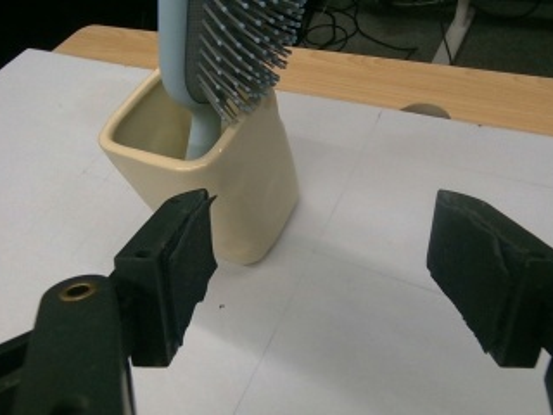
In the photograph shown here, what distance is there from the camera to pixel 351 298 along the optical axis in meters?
0.235

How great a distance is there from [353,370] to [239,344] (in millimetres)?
71

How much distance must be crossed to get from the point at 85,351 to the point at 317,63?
0.414 metres

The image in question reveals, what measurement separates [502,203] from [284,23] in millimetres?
190

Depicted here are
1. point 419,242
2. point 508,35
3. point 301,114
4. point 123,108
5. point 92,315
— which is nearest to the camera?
point 92,315

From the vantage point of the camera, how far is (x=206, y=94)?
6.92 inches

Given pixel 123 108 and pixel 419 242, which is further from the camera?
pixel 419 242

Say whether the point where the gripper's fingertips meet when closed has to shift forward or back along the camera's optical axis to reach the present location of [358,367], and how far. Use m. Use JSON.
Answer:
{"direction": "forward", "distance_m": 0.099}

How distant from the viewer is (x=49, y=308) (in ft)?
0.209

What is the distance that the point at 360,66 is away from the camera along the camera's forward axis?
401mm

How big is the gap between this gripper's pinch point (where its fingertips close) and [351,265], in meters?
0.145

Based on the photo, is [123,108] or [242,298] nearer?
[123,108]

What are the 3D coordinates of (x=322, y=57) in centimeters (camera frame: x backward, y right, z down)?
(-42.3, 5.2, -16.9)

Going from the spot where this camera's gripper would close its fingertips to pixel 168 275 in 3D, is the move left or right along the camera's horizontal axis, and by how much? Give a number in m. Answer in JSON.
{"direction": "left", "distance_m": 0.034}

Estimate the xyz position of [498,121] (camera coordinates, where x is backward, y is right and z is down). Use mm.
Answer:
(-319, 194, -75)

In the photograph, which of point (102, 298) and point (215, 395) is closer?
point (102, 298)

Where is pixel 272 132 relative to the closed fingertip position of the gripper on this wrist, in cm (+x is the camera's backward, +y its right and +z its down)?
(-10.4, -1.6, -5.0)

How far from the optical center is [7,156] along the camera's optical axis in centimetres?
40.1

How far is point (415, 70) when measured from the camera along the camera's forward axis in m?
0.380

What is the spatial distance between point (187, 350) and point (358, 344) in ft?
0.350

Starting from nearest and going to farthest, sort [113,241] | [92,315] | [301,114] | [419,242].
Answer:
[92,315]
[419,242]
[113,241]
[301,114]

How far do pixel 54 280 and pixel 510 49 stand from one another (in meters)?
1.590

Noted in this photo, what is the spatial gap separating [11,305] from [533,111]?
0.452 meters

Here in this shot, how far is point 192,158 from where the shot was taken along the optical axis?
226 millimetres

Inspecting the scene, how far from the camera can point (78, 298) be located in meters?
0.066

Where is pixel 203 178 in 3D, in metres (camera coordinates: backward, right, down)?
(-0.184, -0.035, -0.014)

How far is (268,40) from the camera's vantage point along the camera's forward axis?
6.52 inches
